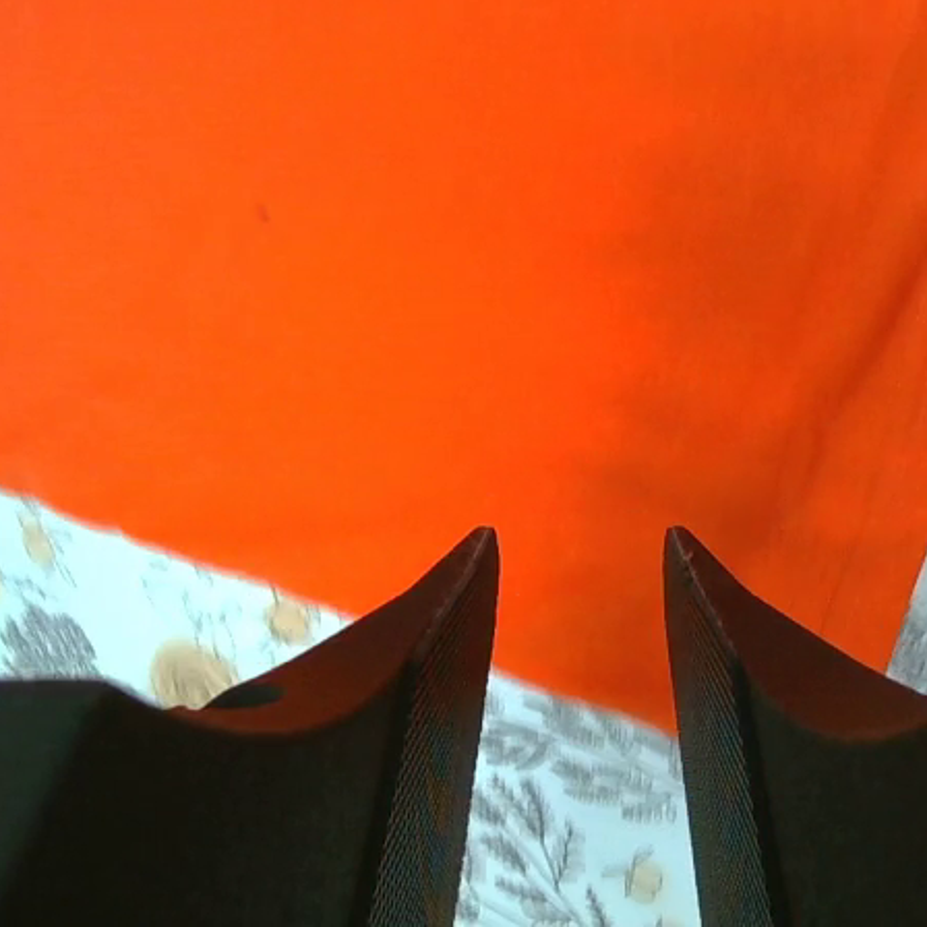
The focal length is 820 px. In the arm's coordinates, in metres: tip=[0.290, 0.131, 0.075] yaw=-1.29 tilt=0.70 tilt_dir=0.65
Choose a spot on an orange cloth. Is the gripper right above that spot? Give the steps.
Orange cloth: pixel (344, 253)
Going straight down, the gripper lands at: (654, 461)
Gap right in the image ≈ -0.086 m
Gap up in the image ≈ 0.052 m
Image right, in the arm's axes = (cos(yaw), sin(yaw)) = (cos(-1.29), sin(-1.29)) = (0.277, -0.961)
Image up, in the arm's axes = (-sin(yaw), cos(yaw)) = (0.961, 0.277)
Move = gap right × image right + gap up × image up = -0.086 × (0.277, -0.961) + 0.052 × (0.961, 0.277) = (0.026, 0.097) m
Goal = tip + move = (0.290, 0.131) + (0.026, 0.097) = (0.316, 0.228) m
Length of the move = √(0.026² + 0.097²) = 0.100 m
Lined up (within 0.02 m)? 0.100 ≥ 0.02, so no
